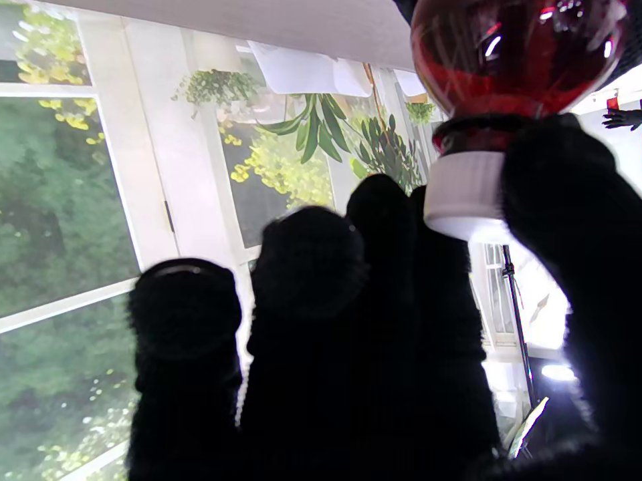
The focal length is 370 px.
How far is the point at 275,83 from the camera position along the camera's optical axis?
55.7 centimetres

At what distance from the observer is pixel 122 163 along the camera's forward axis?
1.346 feet

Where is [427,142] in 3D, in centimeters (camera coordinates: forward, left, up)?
(94.4, -28.0, 25.7)

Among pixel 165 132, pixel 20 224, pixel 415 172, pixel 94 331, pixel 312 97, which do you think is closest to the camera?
pixel 20 224

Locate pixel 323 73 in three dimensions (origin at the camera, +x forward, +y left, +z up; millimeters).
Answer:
(631, -5, 291)

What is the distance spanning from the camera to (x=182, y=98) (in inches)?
17.90

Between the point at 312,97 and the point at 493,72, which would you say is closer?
the point at 493,72

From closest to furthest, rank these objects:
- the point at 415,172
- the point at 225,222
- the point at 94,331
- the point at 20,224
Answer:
the point at 20,224
the point at 94,331
the point at 225,222
the point at 415,172

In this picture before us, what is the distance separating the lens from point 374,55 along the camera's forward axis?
26.74 inches

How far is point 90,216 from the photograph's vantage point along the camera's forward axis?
39.1cm

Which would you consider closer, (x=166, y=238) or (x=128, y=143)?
(x=128, y=143)

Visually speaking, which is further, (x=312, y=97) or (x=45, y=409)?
(x=312, y=97)

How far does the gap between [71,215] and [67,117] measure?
0.098 metres

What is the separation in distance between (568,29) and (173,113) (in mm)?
446

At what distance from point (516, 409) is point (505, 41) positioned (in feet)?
4.439

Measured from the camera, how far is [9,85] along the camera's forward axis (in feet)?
1.131

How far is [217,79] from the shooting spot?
1.599ft

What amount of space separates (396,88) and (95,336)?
0.748 m

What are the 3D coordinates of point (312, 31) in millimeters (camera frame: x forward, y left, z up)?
(530, 12, 305)

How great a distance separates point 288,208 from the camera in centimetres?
58.7

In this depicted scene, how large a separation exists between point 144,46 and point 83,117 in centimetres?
11.1

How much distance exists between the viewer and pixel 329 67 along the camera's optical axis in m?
0.642

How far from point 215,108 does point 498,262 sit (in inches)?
40.10
